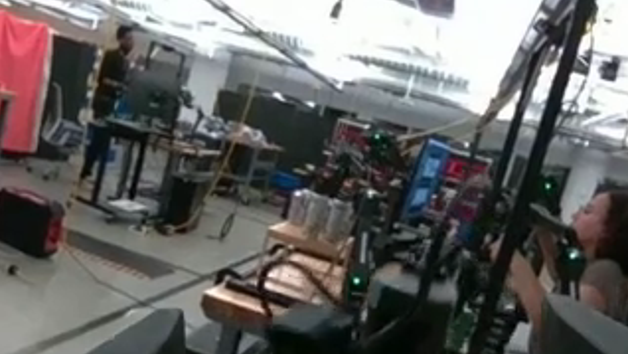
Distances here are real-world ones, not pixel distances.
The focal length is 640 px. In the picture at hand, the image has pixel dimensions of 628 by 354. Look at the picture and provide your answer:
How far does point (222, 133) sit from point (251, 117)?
12.57 inches

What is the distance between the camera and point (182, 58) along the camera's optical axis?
5878 mm

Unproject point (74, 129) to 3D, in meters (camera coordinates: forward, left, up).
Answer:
(5.985, 2.278, 0.446)

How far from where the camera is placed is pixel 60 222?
443.4 cm

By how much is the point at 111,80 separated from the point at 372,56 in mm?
2328

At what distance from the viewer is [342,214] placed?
2292mm

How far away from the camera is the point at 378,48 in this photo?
5.657m

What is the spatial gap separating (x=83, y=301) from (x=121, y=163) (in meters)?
2.496

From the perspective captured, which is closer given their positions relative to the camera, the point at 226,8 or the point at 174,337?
the point at 174,337

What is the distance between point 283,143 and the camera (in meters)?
6.047

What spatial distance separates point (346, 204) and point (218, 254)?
345.0 centimetres

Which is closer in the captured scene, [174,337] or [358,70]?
[174,337]

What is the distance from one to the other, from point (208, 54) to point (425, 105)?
2020 millimetres

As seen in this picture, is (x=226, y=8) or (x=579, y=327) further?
(x=226, y=8)

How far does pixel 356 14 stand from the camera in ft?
18.531

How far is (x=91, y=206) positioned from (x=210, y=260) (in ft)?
4.785

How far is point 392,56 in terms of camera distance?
5.644 metres

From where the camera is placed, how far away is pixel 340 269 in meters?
2.273

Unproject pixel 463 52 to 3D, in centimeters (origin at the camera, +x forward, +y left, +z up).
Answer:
(556.9, -124.6, 103.8)

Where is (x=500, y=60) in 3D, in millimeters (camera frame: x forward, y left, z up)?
(5570, -1561, 970)

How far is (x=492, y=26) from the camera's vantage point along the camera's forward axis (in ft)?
18.095
